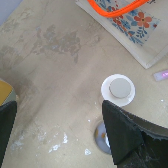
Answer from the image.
fingertip approach distance the grey bottle at [102, 136] (centimetres): 2.6
fingertip approach distance the jar at [118, 89] (centimetres): 9.2
the grey bottle at [102, 136] offset from gripper (L/R) (centimetres): 7.8 right
the jar at [118, 89] L-R distance from jaws (centimetres): 10.8 right
